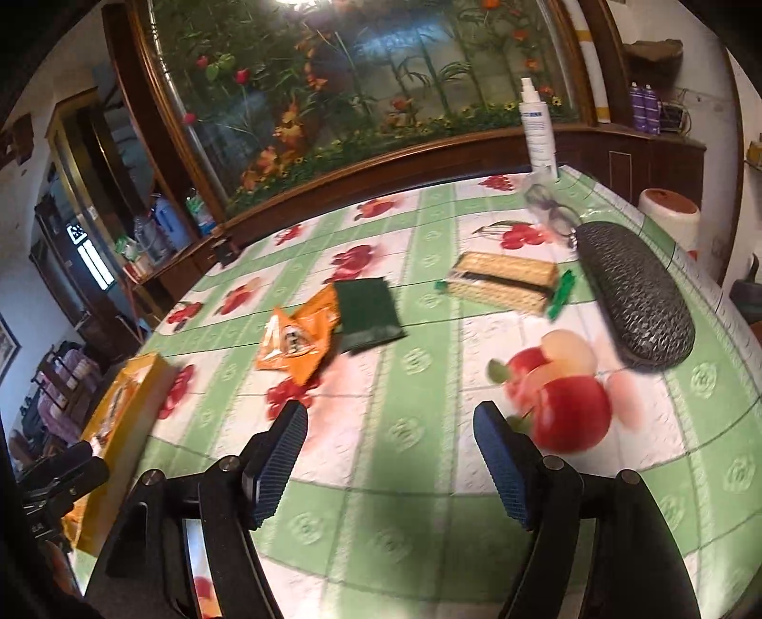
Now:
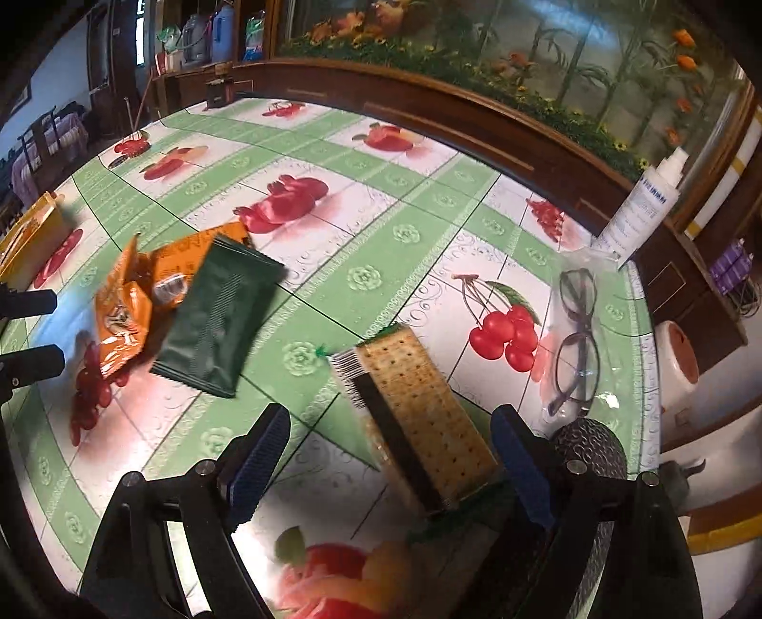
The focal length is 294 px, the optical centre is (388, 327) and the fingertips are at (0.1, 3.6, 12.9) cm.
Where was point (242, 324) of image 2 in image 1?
[386, 304]
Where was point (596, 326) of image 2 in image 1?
[562, 202]
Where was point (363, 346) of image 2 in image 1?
[455, 267]
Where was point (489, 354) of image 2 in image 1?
[517, 247]
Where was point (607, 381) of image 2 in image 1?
[585, 214]
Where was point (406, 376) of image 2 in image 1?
[484, 263]
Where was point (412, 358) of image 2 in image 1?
[481, 257]
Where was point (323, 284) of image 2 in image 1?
[411, 274]
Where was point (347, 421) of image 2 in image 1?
[476, 303]
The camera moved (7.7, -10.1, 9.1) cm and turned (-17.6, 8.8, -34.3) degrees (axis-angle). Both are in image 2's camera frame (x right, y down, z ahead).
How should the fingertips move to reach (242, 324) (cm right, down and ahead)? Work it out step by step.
In image 1: (386, 304)
Lens distortion: too large to triangulate
Estimated depth ≈ 14.8 cm
Right of the camera ≈ -8.1 cm
Down from the camera ≈ -0.2 cm
Offset = (right, down, depth) − fingertips = (-8.1, -0.2, 14.8) − (0.1, 3.6, 12.9) = (-8.2, -3.8, 1.9) cm
Would closing now pinch that exact spot? no
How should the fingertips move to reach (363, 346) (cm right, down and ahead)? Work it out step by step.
In image 1: (455, 267)
Lens distortion: small
With the camera's turn undone = (455, 267) rotated by (17.6, -8.8, 34.3) degrees = (466, 213)
Parallax in y = 213 − 346 = -133 px
Pixels from centre = 213 − 327 = -114 px
Depth = (focal length × move down − pixels from centre × move ahead) / parallax = (294 × (-10.1) − (-114) × 9.1) / (-133) = (-2969.4 − (-1037.4)) / (-133) = -1932 / (-133) = 14.5 cm
Right of the camera = (x − centre x) × depth / focal length = (363 − 388) × 14.5 / 294 = -1.2 cm
Down from the camera = (y − centre y) × depth / focal length = (346 − 327) × 14.5 / 294 = 0.9 cm
Offset = (right, down, depth) − fingertips = (-1.2, 0.9, 14.5) − (0.1, 3.6, 12.9) = (-1.3, -2.7, 1.6) cm
Would closing now pinch that exact spot? no
